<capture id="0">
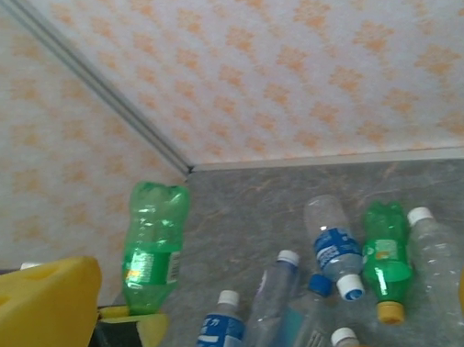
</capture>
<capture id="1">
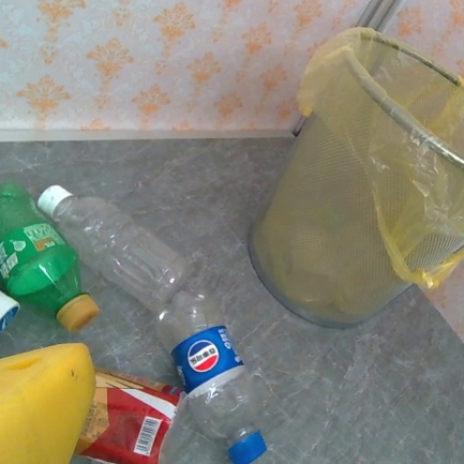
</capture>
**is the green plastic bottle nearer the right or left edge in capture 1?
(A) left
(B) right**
(A) left

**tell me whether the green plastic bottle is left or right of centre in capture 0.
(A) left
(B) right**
(A) left

